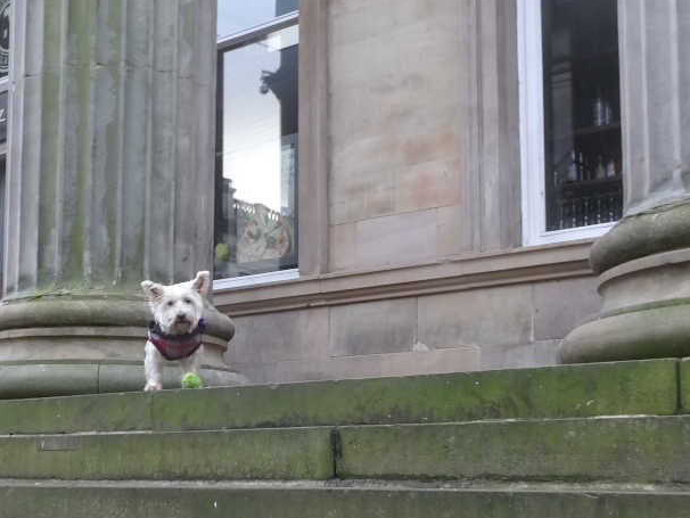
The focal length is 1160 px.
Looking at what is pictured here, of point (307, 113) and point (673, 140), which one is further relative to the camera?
point (307, 113)

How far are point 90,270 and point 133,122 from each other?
867 mm

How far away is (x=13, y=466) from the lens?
4955mm

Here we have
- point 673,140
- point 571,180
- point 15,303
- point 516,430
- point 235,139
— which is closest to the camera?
point 516,430

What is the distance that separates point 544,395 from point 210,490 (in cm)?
113

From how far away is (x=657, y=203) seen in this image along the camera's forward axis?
407 centimetres

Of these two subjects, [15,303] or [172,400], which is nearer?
[172,400]

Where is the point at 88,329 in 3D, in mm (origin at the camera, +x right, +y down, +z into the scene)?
(-1359, 372, 6045)

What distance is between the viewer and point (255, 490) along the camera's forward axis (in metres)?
3.75

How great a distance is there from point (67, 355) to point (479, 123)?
12.6ft

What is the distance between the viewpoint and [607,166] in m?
8.52

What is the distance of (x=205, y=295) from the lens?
587 centimetres

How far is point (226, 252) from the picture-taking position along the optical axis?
408 inches

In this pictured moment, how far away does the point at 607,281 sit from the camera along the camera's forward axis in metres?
4.18

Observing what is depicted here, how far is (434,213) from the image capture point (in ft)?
29.0

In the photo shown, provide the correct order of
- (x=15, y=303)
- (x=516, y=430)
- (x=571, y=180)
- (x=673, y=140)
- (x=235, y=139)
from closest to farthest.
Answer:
(x=516, y=430)
(x=673, y=140)
(x=15, y=303)
(x=571, y=180)
(x=235, y=139)

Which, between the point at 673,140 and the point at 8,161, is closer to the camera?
the point at 673,140

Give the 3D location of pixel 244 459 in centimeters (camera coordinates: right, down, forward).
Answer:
(-37, 73, 417)

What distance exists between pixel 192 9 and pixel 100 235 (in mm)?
1435

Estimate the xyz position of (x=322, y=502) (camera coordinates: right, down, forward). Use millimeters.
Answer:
(-69, 743, 3522)

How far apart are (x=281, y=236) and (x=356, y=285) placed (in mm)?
1310

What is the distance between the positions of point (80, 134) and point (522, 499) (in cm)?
403

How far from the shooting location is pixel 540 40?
888cm
